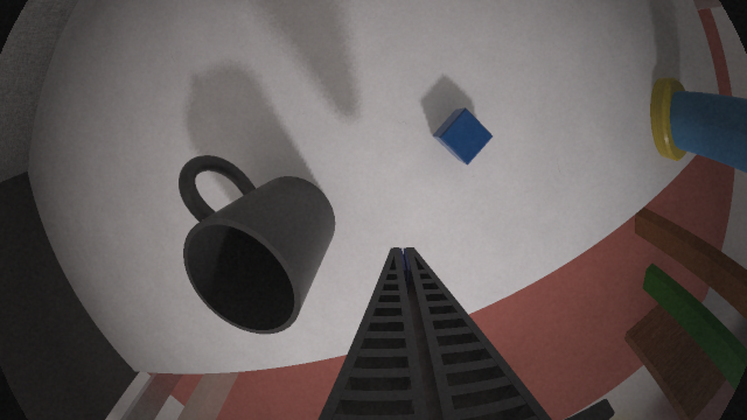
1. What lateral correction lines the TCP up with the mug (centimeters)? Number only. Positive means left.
10.1
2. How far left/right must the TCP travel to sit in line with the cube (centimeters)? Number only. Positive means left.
-3.8
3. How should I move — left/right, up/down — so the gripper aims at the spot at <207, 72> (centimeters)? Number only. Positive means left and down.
[14.2, -10.8]
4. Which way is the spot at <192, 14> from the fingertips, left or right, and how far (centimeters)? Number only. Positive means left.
16.5
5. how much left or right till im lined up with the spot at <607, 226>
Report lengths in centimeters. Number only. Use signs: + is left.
-21.3
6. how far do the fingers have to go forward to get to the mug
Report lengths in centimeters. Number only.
3.6
